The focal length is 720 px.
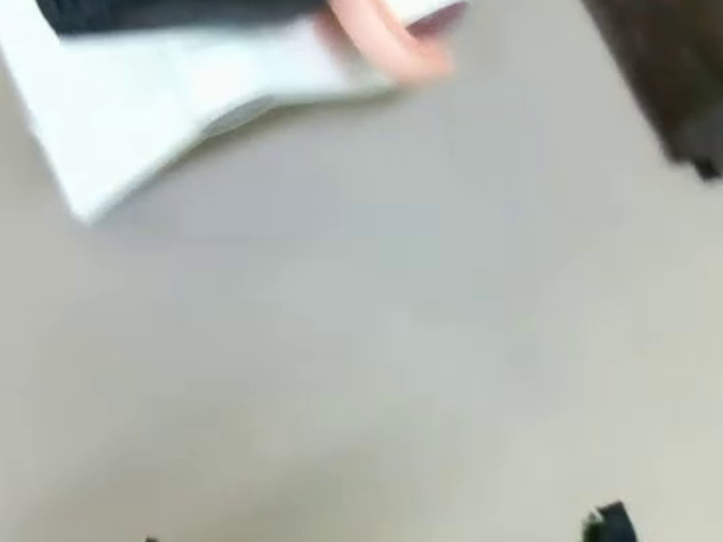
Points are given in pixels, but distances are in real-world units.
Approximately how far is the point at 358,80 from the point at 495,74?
0.08 meters

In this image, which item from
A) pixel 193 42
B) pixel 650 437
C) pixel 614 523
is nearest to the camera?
pixel 614 523

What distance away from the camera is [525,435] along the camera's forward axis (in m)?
0.30

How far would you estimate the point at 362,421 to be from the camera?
28.4 cm

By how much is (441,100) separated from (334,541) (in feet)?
0.61

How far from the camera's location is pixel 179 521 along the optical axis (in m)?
0.27

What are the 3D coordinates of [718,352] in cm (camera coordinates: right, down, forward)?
(17.5, 3.8, 32.2)

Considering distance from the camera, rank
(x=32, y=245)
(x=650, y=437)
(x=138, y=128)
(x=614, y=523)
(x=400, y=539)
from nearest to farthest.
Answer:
(x=614, y=523), (x=138, y=128), (x=32, y=245), (x=400, y=539), (x=650, y=437)

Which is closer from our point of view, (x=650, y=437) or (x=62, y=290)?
(x=62, y=290)

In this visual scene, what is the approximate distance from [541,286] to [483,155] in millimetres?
60

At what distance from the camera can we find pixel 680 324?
31.7 centimetres

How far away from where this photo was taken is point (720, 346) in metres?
0.32

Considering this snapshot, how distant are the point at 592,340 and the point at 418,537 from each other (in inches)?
4.49

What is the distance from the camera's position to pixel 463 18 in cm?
29.5

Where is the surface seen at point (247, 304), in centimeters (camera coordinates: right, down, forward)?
(-4.4, 1.3, 27.5)

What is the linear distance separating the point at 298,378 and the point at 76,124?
5.07 inches

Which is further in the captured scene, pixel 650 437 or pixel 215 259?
pixel 650 437

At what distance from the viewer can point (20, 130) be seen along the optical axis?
0.843ft

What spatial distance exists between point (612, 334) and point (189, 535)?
0.20 m

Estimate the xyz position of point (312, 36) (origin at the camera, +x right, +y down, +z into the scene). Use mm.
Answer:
(-15, -74, 219)

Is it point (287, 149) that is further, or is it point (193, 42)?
point (287, 149)

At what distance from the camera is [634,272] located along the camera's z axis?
0.31m

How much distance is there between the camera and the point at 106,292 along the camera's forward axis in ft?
0.86
